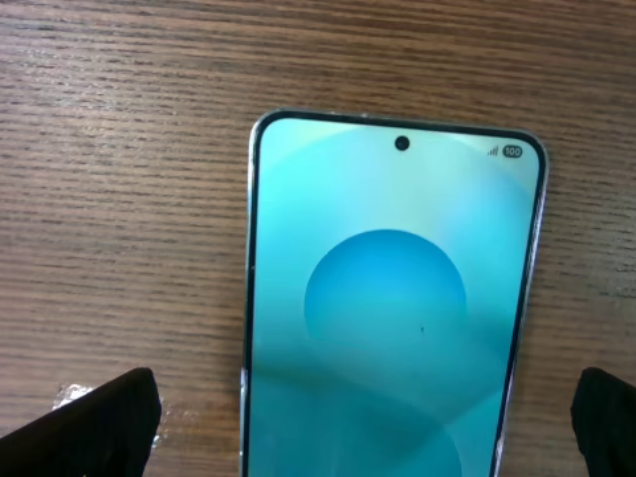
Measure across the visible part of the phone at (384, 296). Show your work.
True size ≈ 7.4 cm
Edge pixels: (247, 292), (525, 302)
Size in pixels = √((525 - 247)² + (302 - 292)²) = 278 px
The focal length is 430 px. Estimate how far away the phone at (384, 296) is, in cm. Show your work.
Distance = focal length · true size / size in pixels = 430 · 7.4 / 278 = 11.4 cm
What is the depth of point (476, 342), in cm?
11.6
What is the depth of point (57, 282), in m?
0.12
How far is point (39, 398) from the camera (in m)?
0.12
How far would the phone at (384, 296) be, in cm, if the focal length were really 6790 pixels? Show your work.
Distance = focal length · true size / size in pixels = 6790 · 7.4 / 278 = 180.7 cm
